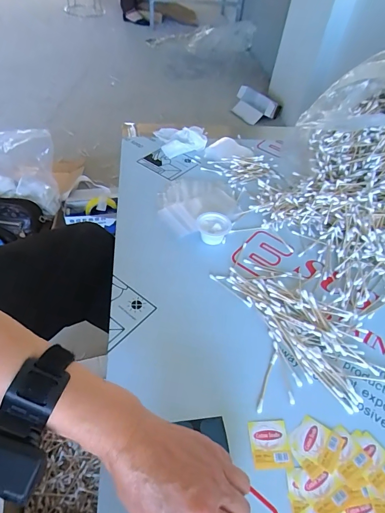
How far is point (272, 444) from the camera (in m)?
0.34
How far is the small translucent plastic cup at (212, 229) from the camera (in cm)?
53.4
